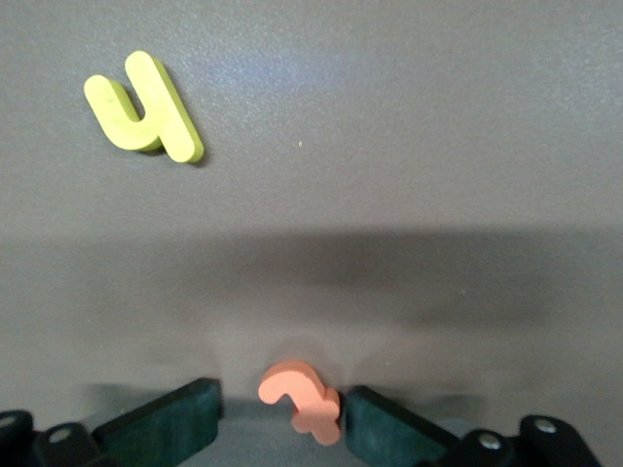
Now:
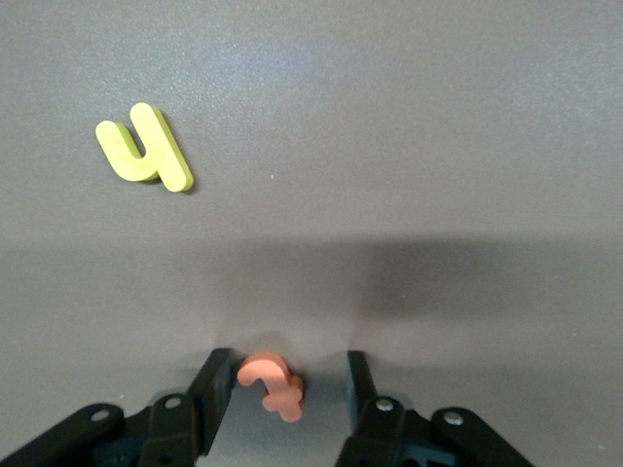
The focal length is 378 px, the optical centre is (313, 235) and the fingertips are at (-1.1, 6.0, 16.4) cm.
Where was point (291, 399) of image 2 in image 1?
[326, 417]
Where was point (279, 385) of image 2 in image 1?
[311, 401]
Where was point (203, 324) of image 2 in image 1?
[217, 326]
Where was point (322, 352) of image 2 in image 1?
[361, 360]
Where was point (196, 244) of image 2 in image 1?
[207, 228]
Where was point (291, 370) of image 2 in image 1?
[325, 382]
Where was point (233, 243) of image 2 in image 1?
[252, 227]
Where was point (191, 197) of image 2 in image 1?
[201, 171]
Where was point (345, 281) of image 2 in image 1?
[389, 273]
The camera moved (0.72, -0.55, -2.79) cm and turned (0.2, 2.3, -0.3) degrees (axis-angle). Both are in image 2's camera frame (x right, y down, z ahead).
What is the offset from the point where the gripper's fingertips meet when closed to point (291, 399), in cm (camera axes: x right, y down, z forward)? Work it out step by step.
Match in image 1: (326, 417)
Lens distortion: small
Corrected for the turn = (326, 417) rotated by (-0.2, -2.3, 0.3) degrees = (310, 419)
Parallax in y = 419 − 399 = 20 px
Pixels from centre = 419 − 235 = 184 px
Depth = (focal length × move down − pixels from centre × move ahead) / parallax = (378 × (-0.55) − 184 × (-2.79)) / 20 = (-207.9 − (-513.36)) / 20 = 305.46 / 20 = 15.3 cm
Right of the camera = (x − centre x) × depth / focal length = (291 − 313) × 15.3 / 378 = -0.9 cm
Down from the camera = (y − centre y) × depth / focal length = (399 − 235) × 15.3 / 378 = 6.6 cm
Offset = (right, down, depth) − fingertips = (-0.9, 6.6, 15.3) − (-1.1, 6.0, 16.4) = (0.2, 0.6, -1.1) cm
Would the fingertips close on that exact spot? yes
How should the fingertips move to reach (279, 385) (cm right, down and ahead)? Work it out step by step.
Match in image 1: (311, 401)
Lens distortion: small
Corrected for the turn = (311, 401) rotated by (-0.2, -2.3, 0.3) degrees = (295, 403)
Parallax in y = 403 − 385 = 18 px
Pixels from centre = 403 − 235 = 168 px
Depth = (focal length × move down − pixels from centre × move ahead) / parallax = (378 × (-0.55) − 168 × (-2.79)) / 18 = (-207.9 − (-468.72)) / 18 = 260.82 / 18 = 14.5 cm
Right of the camera = (x − centre x) × depth / focal length = (279 − 313) × 14.5 / 378 = -1.3 cm
Down from the camera = (y − centre y) × depth / focal length = (385 − 235) × 14.5 / 378 = 5.8 cm
Offset = (right, down, depth) − fingertips = (-1.3, 5.8, 14.5) − (-1.1, 6.0, 16.4) = (-0.2, -0.2, -1.9) cm
Would the fingertips close on that exact spot? yes
